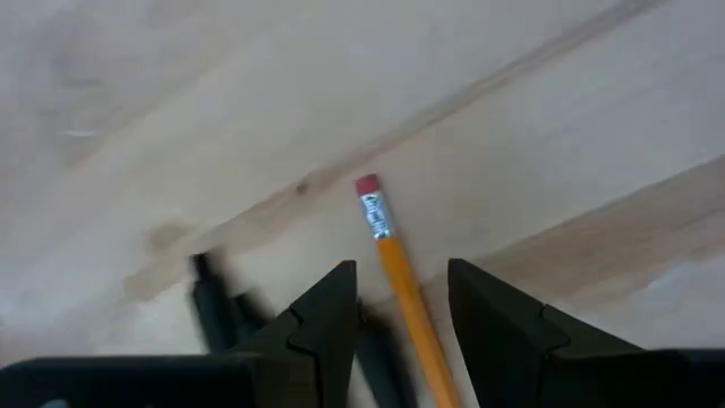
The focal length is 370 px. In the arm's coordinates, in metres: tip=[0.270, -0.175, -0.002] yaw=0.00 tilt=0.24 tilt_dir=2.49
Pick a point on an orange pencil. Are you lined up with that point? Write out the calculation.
Orange pencil: pixel (397, 272)
Going straight down, the gripper lands at: (401, 265)
Error right in the picture: about -0.001 m
Error up in the picture: about -0.003 m
Picture right, in the arm's axes = (cos(yaw), sin(yaw)) = (cos(0.00), sin(0.00)) = (1.000, 0.000)
Picture up, in the arm's axes = (-sin(yaw), cos(yaw)) = (0.000, 1.000)
Move = error right * picture right + error up * picture up = -0.001 * (1.000, 0.000) + (-0.003) * (0.000, 1.000) = (-0.001, -0.003) m
Target = tip + move = (0.270, -0.175) + (-0.001, -0.003) = (0.269, -0.178) m
Length of the move = sqrt((-0.001)^2 + (-0.003)^2) = 0.003 m
Lined up (within 0.02 m)? 0.003 < 0.02, so yes
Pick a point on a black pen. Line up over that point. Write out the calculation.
Black pen: pixel (210, 300)
Going straight down, the gripper lands at: (401, 265)
Error right in the picture: about -0.065 m
Error up in the picture: about -0.016 m
Picture right, in the arm's axes = (cos(yaw), sin(yaw)) = (cos(0.00), sin(0.00)) = (1.000, 0.000)
Picture up, in the arm's axes = (-sin(yaw), cos(yaw)) = (0.000, 1.000)
Move = error right * picture right + error up * picture up = -0.065 * (1.000, 0.000) + (-0.016) * (0.000, 1.000) = (-0.065, -0.016) m
Target = tip + move = (0.270, -0.175) + (-0.065, -0.016) = (0.205, -0.191) m
Length of the move = sqrt((-0.065)^2 + (-0.016)^2) = 0.067 m
Lined up before the move (within 0.02 m)? 0.067 >= 0.02, so no
